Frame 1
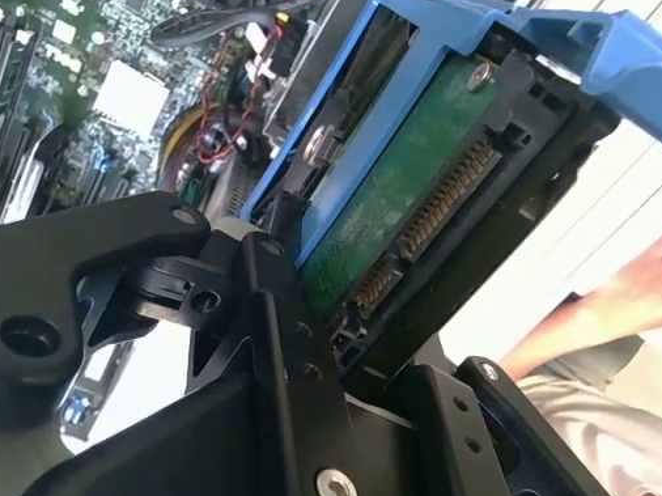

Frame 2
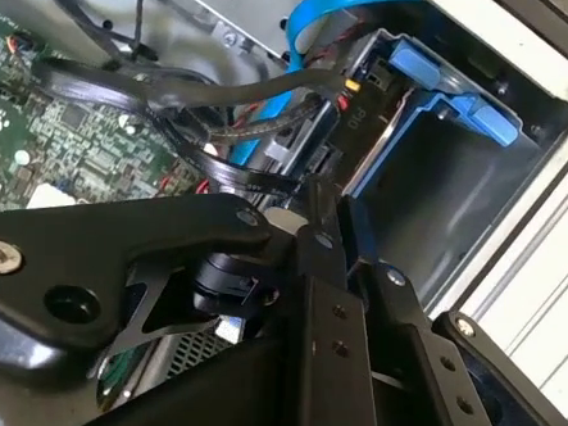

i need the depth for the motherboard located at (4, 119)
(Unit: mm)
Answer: 306 mm
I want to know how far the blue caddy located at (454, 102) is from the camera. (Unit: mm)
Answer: 192 mm
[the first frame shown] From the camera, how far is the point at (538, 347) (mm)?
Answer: 665 mm
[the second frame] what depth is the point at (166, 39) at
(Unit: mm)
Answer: 303 mm
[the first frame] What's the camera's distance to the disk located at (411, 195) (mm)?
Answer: 104 mm
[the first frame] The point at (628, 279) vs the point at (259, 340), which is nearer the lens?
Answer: the point at (259, 340)
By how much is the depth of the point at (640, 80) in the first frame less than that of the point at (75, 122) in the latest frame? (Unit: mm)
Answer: 231 mm
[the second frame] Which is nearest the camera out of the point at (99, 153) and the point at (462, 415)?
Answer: the point at (462, 415)
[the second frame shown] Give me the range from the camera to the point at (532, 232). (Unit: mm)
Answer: 333 mm
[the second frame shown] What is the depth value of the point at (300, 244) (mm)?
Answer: 119 mm
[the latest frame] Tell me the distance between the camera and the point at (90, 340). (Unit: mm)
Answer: 69 mm
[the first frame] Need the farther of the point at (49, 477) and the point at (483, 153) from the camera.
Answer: the point at (483, 153)
